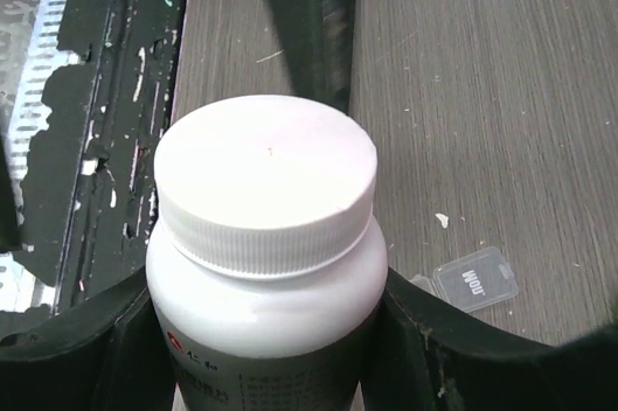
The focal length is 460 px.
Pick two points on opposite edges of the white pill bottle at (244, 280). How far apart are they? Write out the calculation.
Actual size ≈ 4.7 cm
Edges: (148, 280), (384, 280)
Size in pixels = 384 - 148 = 236 px
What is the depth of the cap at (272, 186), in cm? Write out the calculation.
Actual size ≈ 3.6 cm
Edges: (157, 186), (374, 186)
Size in pixels = 374 - 157 = 217 px
Distance from the camera = focal length · actual size / size in pixels = 460 · 3.6 / 217 = 7.6 cm
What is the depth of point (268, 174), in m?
0.078
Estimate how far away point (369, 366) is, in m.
0.112
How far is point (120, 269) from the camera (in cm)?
30.8
